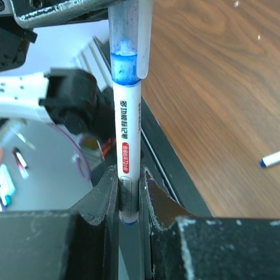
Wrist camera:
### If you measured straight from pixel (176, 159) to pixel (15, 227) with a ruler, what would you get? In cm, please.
I'd say 33.3 cm.

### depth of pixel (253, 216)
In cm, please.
About 27.2 cm from the camera.

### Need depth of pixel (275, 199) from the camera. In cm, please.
Maybe 26.5 cm.

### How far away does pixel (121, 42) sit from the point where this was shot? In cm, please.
I'd say 8.0 cm.

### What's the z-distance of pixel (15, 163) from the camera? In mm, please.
I'd estimate 628 mm.

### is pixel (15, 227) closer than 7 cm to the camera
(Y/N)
Y

